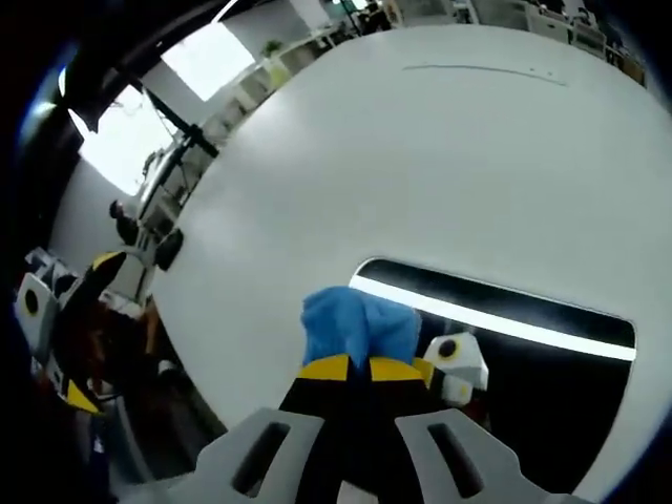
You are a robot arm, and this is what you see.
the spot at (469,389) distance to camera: 0.091m
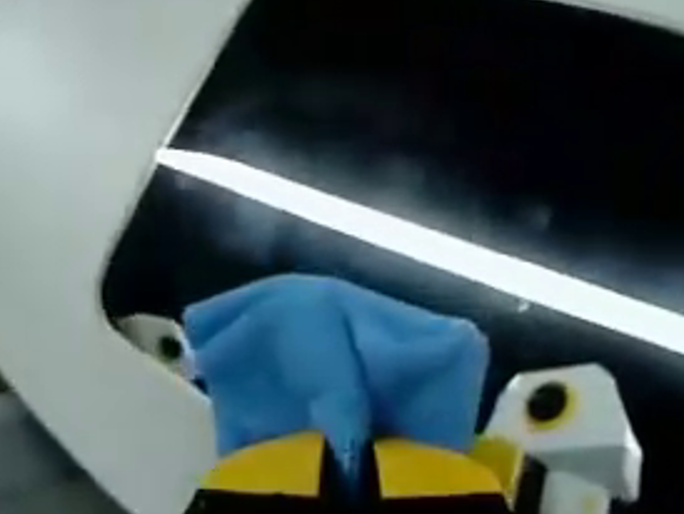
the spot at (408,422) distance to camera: 0.113m
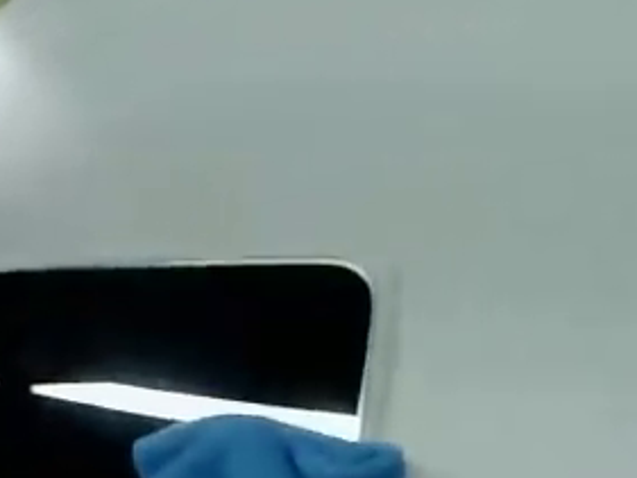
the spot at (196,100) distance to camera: 0.254m
